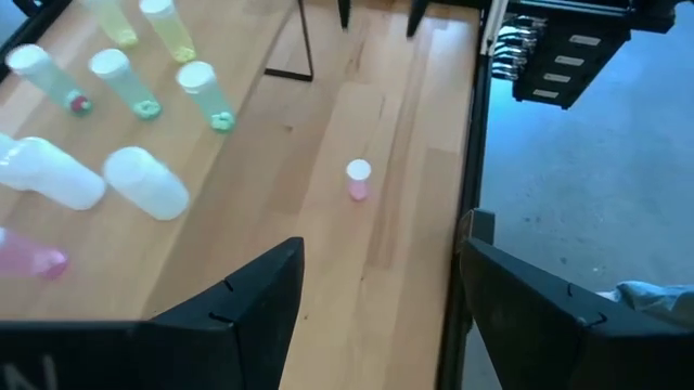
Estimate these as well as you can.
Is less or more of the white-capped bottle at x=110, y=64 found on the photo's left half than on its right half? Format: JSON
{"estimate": "more"}
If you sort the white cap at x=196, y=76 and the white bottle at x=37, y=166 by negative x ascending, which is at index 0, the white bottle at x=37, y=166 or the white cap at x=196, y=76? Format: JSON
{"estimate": "the white cap"}
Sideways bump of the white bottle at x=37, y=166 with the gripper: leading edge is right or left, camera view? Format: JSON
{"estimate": "left"}
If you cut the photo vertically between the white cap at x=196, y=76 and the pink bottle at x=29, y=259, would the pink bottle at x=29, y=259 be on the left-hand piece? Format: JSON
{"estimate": "yes"}
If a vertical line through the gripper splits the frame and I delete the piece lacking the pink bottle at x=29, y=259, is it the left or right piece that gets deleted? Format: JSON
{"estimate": "right"}
